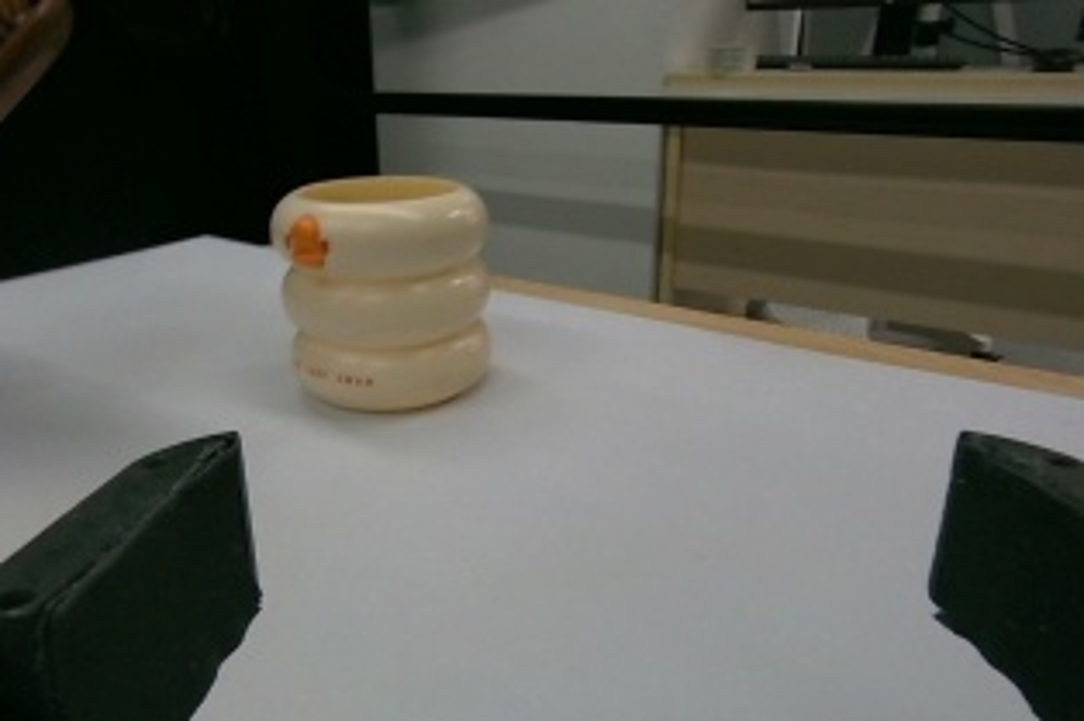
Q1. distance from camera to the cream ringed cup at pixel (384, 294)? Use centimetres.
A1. 33.8 centimetres.

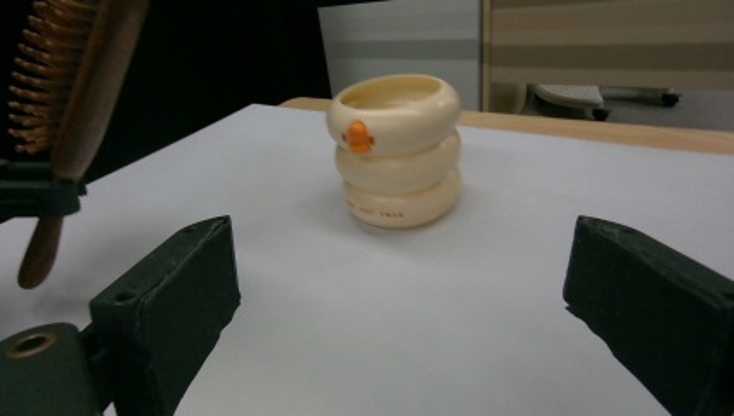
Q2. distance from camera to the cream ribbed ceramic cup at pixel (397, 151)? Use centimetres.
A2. 26.1 centimetres.

